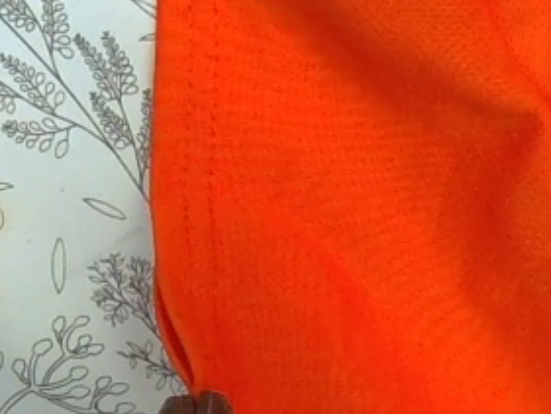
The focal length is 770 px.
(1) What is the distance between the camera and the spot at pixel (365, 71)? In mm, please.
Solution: 180 millimetres
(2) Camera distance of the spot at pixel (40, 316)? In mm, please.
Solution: 190 millimetres
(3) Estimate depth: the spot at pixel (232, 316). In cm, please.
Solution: 18.5 centimetres
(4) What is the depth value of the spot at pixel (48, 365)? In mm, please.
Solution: 191 millimetres
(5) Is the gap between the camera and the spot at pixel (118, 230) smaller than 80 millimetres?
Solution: No
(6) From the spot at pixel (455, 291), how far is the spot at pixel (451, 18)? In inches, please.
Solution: 2.5 inches
